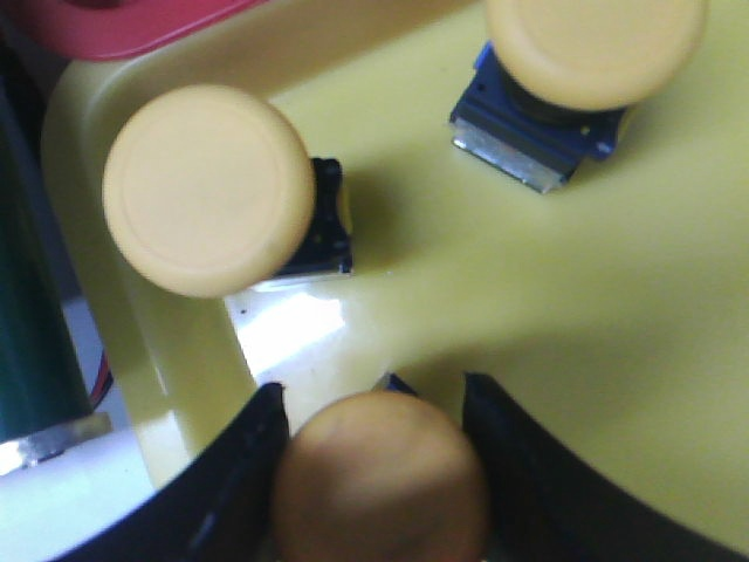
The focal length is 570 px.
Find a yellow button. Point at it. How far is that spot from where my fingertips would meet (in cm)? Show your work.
Where the fingertips would meet: at (385, 425), depth ≈ 11.7 cm
Yellow button: at (208, 186), depth ≈ 10.2 cm
Ahead = object depth - fingertip depth = 10.2 - 11.7 = -1.5 cm
Right of the fingertips ≈ -3.2 cm
Down from the fingertips ≈ -4.6 cm
Total distance = √(ahead² + right² + down²) = √((-1.5)² + (-3.2)² + (-4.6)²) = 5.8 cm
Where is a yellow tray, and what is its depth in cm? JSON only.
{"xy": [597, 295], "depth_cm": 16.9}
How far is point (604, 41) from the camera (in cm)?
9.9
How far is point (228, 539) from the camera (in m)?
0.07
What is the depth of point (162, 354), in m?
0.15
